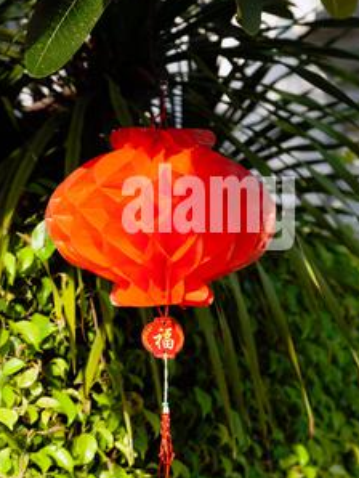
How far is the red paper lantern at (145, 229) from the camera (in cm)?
147.6
